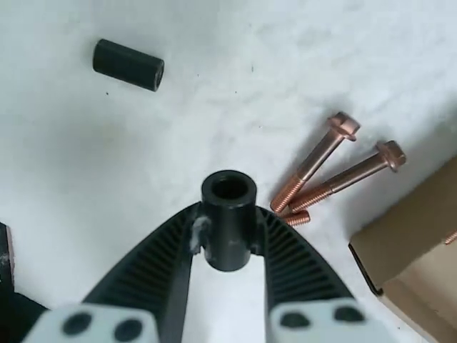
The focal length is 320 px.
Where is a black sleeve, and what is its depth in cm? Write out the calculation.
Location: (228, 239)
Edges: (218, 171), (228, 271)
Apparent span = √((228 - 218)² + (271 - 171)²) = 100 px
Actual span ≈ 4.0 cm
Distance from the camera = focal length × actual span / apparent span = 320 × 4.0 / 100 = 12.8 cm
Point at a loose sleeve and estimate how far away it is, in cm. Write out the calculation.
Location: (128, 64)
Edges: (122, 81), (133, 49)
Apparent span = √((133 - 122)² + (81 - 49)²) = 34 px
Actual span ≈ 1.8 cm
Distance from the camera = focal length × actual span / apparent span = 320 × 1.8 / 34 = 16.9 cm
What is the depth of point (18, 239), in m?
0.232
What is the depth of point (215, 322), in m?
0.261
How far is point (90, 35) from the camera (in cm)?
17.8
